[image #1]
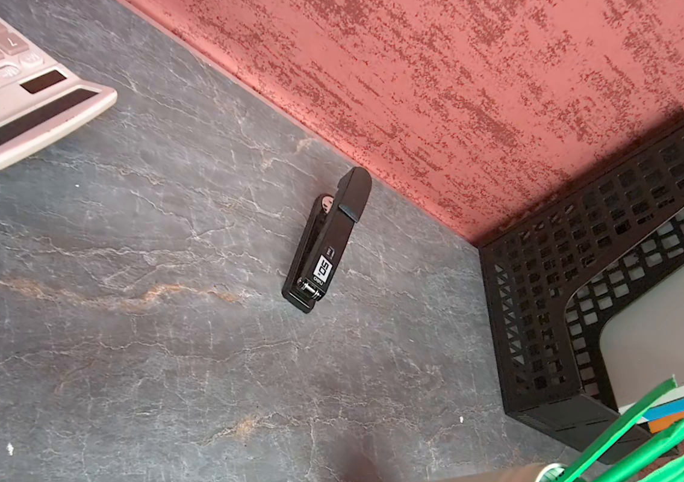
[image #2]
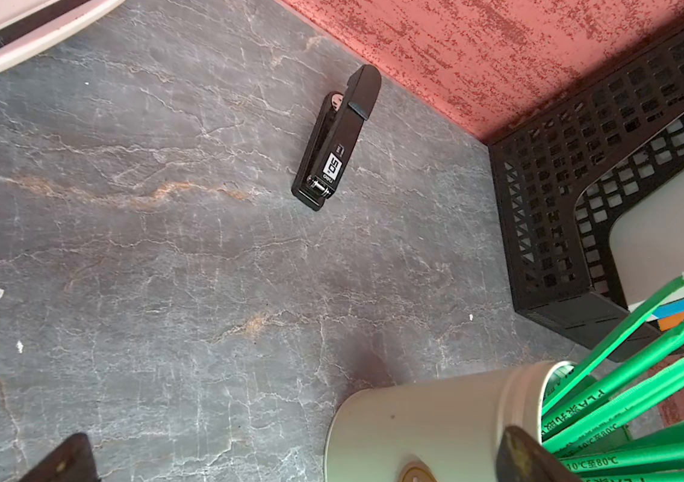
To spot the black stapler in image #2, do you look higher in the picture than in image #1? Yes
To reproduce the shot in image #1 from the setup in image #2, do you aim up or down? Up
